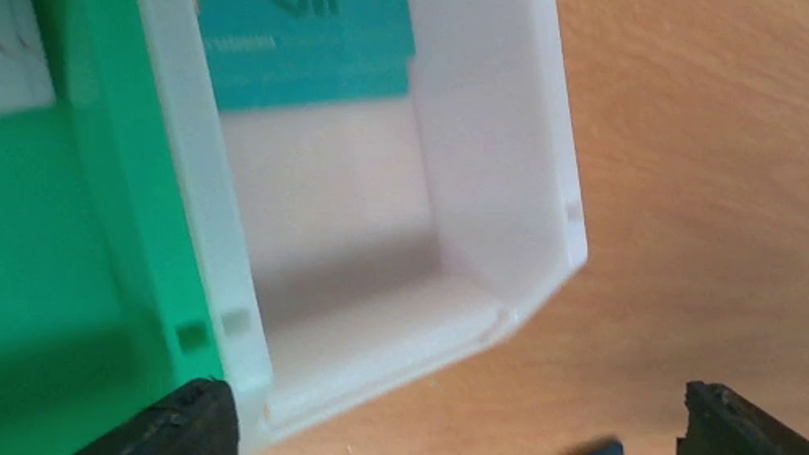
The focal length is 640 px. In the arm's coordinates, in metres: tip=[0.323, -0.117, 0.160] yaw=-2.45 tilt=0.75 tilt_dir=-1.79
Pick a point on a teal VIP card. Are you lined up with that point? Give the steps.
Teal VIP card: pixel (301, 0)
Going straight down, the gripper lands at: (199, 279)
Gap right in the picture ≈ 0.031 m
Gap up in the picture ≈ 0.097 m
Picture right, in the arm's axes = (cos(yaw), sin(yaw)) = (cos(-2.45), sin(-2.45)) = (-0.770, -0.638)
Picture up, in the arm's axes = (-sin(yaw), cos(yaw)) = (0.638, -0.770)
Move = gap right · picture right + gap up · picture up = 0.031 · (-0.770, -0.638) + 0.097 · (0.638, -0.770) = (0.038, -0.094) m
New position = tip + move = (0.323, -0.117) + (0.038, -0.094) = (0.361, -0.211) m
Length of the move = √(0.038² + (-0.094)²) = 0.101 m
Lined up (within 0.02 m)? 0.101 ≥ 0.02, so no
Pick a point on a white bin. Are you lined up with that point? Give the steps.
White bin: pixel (413, 224)
Going straight down, the gripper lands at: (199, 279)
Gap right in the picture ≈ 0.084 m
Gap up in the picture ≈ 0.016 m
Picture right, in the arm's axes = (cos(yaw), sin(yaw)) = (cos(-2.45), sin(-2.45)) = (-0.770, -0.638)
Picture up, in the arm's axes = (-sin(yaw), cos(yaw)) = (0.638, -0.770)
Move = gap right · picture right + gap up · picture up = 0.084 · (-0.770, -0.638) + 0.016 · (0.638, -0.770) = (-0.054, -0.066) m
New position = tip + move = (0.323, -0.117) + (-0.054, -0.066) = (0.269, -0.183) m
Length of the move = √((-0.054)² + (-0.066)²) = 0.085 m
Lined up (within 0.02 m)? 0.085 ≥ 0.02, so no
